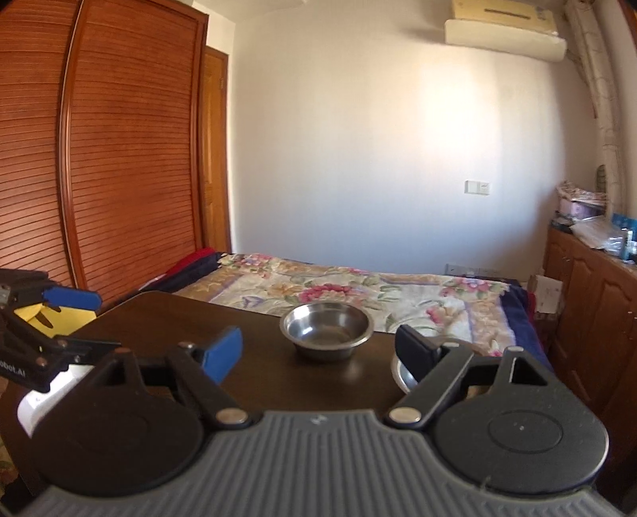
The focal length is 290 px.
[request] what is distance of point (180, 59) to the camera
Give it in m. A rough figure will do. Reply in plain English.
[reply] 1.0 m, roughly.
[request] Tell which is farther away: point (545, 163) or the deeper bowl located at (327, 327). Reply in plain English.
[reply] point (545, 163)
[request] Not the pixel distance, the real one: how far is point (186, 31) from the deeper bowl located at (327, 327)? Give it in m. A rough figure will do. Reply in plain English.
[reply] That's roughly 1.5 m.
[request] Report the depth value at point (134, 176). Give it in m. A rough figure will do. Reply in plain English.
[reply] 1.0 m from the camera.
